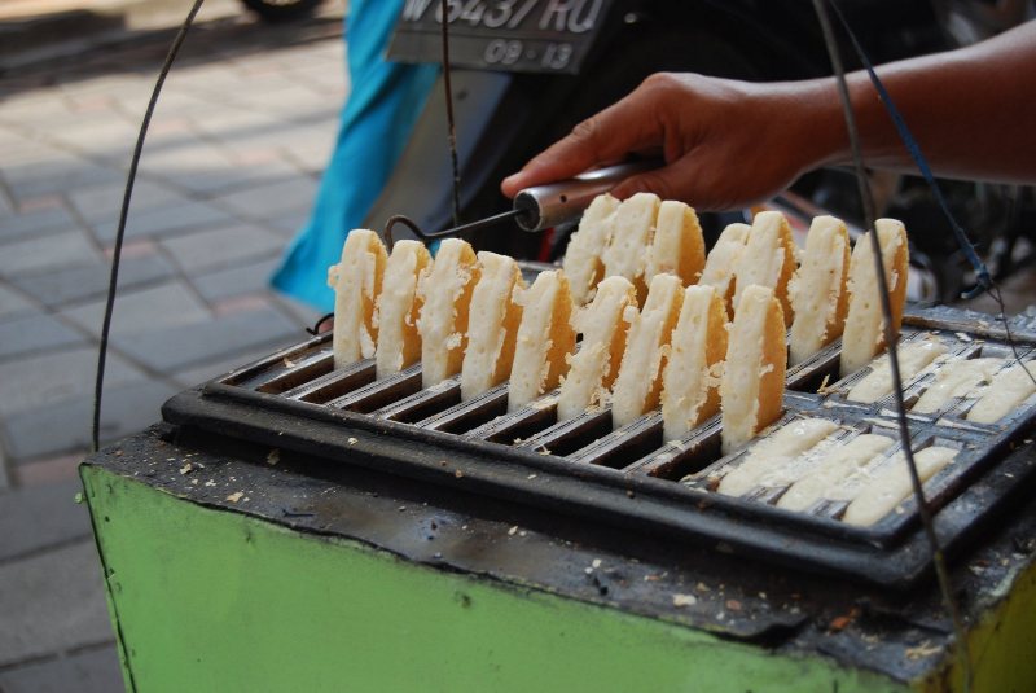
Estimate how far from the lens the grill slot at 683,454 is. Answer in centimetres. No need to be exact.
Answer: 98
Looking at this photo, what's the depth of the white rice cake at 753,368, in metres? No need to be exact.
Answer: 0.99
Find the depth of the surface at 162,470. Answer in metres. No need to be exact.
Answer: 1.04
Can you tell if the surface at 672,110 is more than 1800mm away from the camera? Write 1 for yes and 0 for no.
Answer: 0
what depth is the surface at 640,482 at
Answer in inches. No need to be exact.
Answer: 37
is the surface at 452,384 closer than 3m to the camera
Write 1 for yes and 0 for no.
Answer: 1
